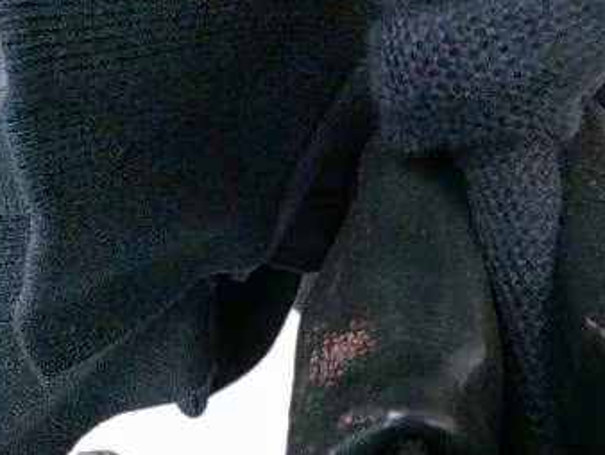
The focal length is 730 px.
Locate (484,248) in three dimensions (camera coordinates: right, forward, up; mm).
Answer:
(16, 61, -2)

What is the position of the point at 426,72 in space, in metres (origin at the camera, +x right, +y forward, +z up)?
(0.010, 0.060, 0.013)

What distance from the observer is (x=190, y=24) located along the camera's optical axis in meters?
0.082

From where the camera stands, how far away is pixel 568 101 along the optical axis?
0.200ft

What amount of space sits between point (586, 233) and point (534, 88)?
13 mm

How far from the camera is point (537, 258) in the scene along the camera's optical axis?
5.9 centimetres

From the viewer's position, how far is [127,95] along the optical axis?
0.086 meters

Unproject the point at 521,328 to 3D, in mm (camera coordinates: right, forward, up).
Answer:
(18, 59, -8)

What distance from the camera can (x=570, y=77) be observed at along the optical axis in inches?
2.34

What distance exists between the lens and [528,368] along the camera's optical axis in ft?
0.193

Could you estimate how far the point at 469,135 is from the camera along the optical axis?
2.44 inches

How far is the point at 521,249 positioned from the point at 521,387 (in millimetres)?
11

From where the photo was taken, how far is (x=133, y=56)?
0.268ft

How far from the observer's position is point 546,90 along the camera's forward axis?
0.060 meters
